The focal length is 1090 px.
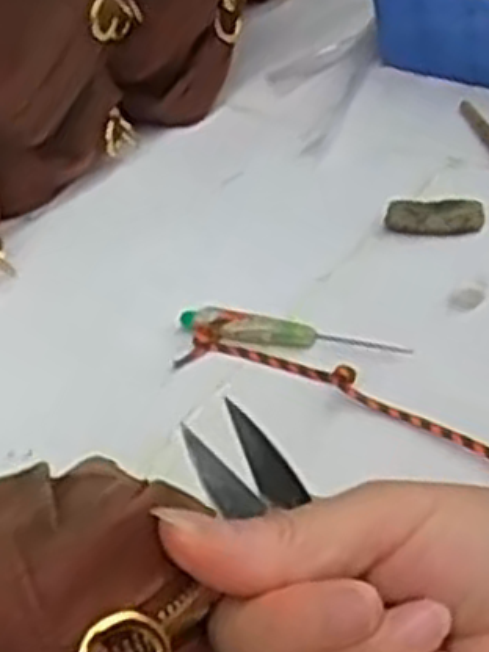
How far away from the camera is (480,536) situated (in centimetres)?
26.5

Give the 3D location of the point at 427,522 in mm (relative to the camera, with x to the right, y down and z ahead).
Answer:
(45, 48, 265)

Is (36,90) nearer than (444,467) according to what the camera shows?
No

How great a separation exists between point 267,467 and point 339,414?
8.13 inches

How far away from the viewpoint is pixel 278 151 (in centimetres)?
66.6

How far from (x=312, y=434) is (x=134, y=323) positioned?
126 millimetres

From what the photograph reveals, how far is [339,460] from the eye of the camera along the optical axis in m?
0.480

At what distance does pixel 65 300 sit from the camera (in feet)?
1.908

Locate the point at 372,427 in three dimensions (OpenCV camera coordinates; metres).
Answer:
(0.056, 0.045, 0.480)

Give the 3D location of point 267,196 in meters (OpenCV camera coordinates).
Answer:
(0.014, -0.075, 0.637)

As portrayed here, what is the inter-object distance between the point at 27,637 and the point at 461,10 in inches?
21.79

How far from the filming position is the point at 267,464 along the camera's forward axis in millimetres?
286

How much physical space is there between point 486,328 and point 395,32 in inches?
11.56

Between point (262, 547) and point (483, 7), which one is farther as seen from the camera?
point (483, 7)

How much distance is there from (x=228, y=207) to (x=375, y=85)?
0.172 m

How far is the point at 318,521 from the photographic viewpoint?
10.31 inches

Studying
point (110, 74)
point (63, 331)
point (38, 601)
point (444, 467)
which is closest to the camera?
point (38, 601)

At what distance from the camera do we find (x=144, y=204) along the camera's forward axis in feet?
2.109

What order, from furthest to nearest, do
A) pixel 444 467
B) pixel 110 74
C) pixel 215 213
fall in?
pixel 110 74 > pixel 215 213 > pixel 444 467

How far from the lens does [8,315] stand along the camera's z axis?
1.888ft

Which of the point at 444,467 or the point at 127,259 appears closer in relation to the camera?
the point at 444,467

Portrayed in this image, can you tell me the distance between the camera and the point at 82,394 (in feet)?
1.722

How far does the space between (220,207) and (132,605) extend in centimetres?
41.1
